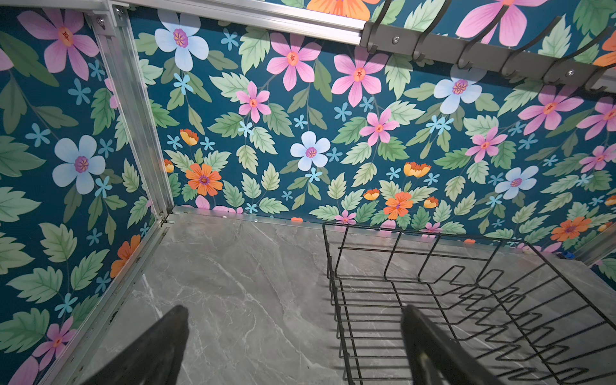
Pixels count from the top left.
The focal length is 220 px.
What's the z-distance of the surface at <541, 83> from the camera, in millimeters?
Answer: 394 mm
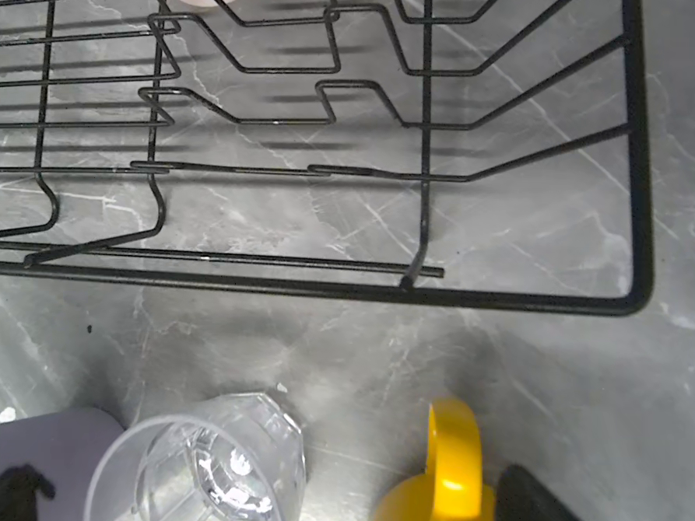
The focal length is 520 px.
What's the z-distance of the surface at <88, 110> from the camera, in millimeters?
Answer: 305 mm
